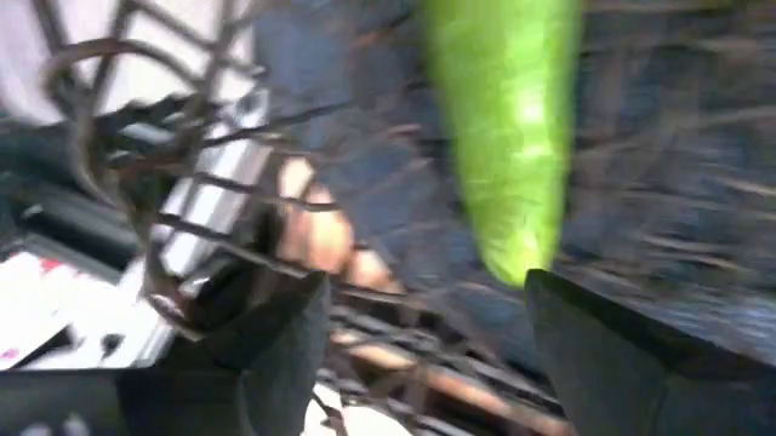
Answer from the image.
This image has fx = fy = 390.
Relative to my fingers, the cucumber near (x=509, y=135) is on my right.
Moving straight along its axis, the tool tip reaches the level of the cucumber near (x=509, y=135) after 4.3 cm.
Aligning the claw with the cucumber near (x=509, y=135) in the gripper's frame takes 2.9 cm right and 3.5 cm up.
